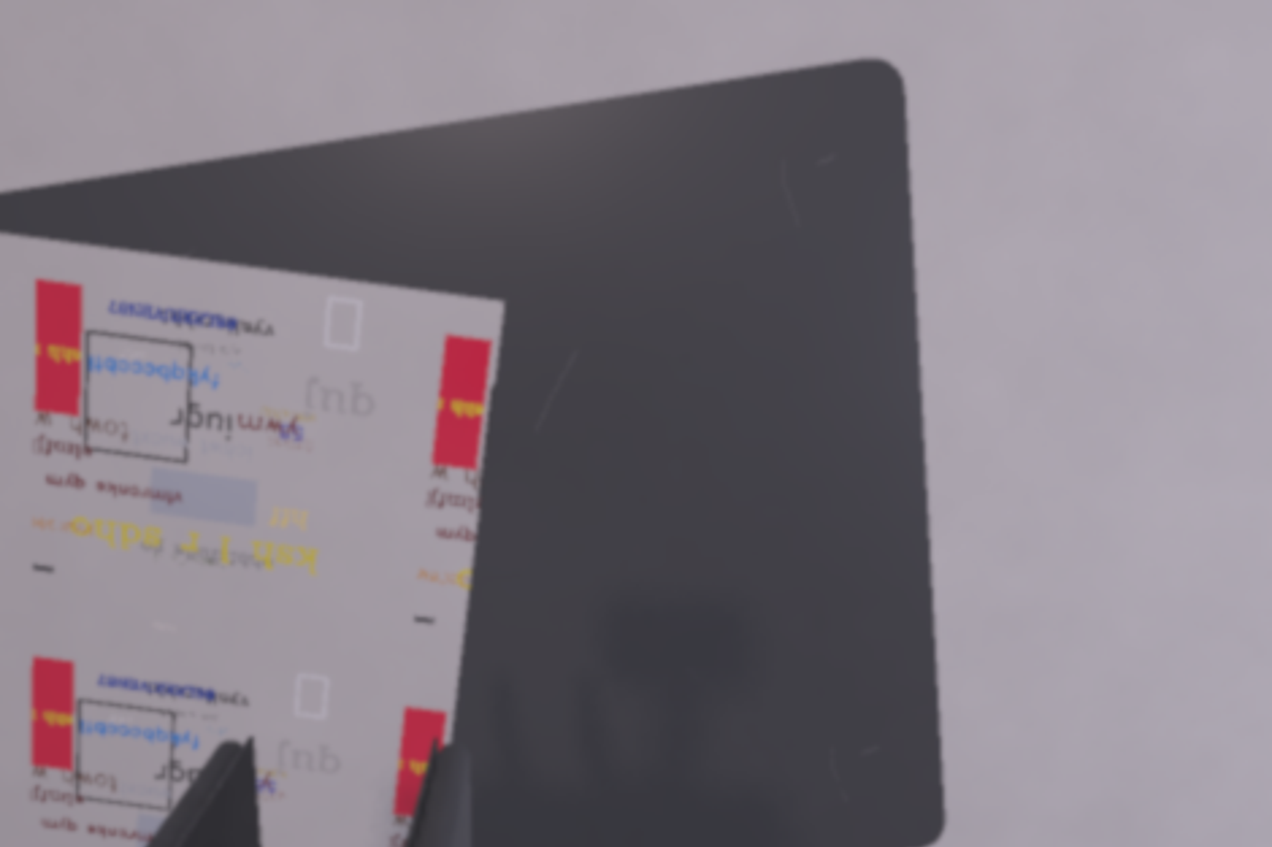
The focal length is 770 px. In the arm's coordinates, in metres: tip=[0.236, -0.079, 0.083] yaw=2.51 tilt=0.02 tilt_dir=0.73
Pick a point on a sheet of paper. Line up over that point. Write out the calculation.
Sheet of paper: pixel (177, 553)
Where the gripper would land: (483, 464)
Error right in the picture: about -0.115 m
Error up in the picture: about -0.034 m
Picture right, in the arm's axes = (cos(yaw), sin(yaw)) = (cos(2.51), sin(2.51)) = (-0.807, 0.590)
Picture up, in the arm's axes = (-sin(yaw), cos(yaw)) = (-0.590, -0.807)
Move = error right * picture right + error up * picture up = -0.115 * (-0.807, 0.590) + (-0.034) * (-0.590, -0.807) = (0.113, -0.040) m
New position = tip + move = (0.236, -0.079) + (0.113, -0.040) = (0.349, -0.119) m
Length of the move = sqrt(0.113^2 + (-0.040)^2) = 0.120 m
Lined up before the move (within 0.02 m)? 0.120 >= 0.02, so no
